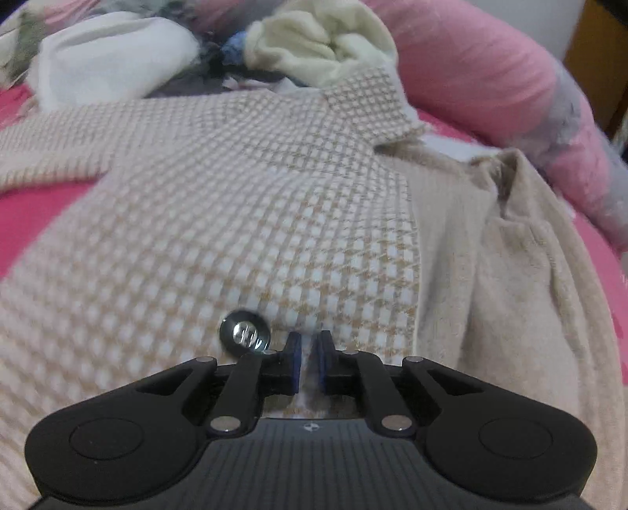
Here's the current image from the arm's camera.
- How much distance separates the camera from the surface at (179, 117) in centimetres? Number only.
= 30.2
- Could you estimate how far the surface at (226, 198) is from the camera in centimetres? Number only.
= 22.1
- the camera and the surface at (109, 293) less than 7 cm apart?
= no
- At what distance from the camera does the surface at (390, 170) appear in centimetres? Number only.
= 30.3
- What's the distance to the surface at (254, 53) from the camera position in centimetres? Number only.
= 35.4
